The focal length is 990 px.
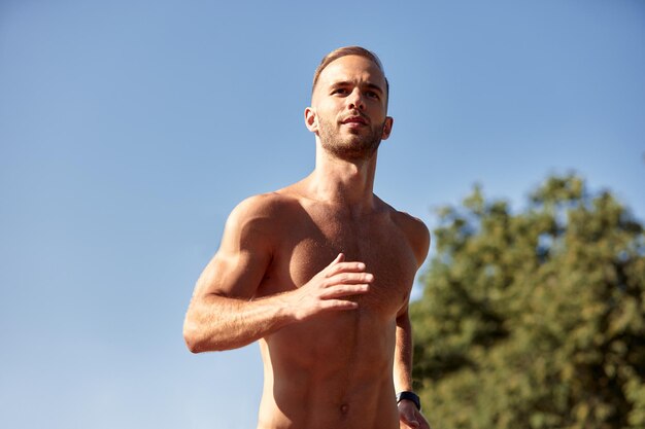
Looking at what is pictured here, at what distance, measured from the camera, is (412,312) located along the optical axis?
137ft

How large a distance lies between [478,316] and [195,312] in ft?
120

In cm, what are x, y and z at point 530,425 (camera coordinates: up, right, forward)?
(-762, 749, 3566)

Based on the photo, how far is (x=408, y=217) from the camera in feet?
20.7

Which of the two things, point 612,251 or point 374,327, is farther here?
point 612,251

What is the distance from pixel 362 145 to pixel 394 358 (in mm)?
1489

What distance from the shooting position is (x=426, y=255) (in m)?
6.46

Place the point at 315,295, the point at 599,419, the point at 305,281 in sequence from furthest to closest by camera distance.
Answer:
the point at 599,419 → the point at 305,281 → the point at 315,295

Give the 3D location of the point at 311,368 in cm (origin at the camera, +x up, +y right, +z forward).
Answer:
(-86, -6, 547)

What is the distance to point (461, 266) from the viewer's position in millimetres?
42094

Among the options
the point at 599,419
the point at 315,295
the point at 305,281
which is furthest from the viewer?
the point at 599,419

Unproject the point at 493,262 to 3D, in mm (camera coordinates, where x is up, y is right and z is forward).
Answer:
(-2065, 7271, 42125)

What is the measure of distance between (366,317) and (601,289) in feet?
106

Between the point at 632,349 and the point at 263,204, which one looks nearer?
the point at 263,204

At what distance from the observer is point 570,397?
3641cm

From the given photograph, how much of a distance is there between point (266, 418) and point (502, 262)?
121ft

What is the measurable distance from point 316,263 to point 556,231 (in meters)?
37.1

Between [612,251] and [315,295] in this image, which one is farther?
[612,251]

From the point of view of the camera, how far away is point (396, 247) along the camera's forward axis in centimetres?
592

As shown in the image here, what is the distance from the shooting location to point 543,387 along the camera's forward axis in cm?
3597

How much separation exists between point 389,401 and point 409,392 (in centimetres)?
46

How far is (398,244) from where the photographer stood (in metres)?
5.95

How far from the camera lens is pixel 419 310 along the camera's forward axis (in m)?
41.0
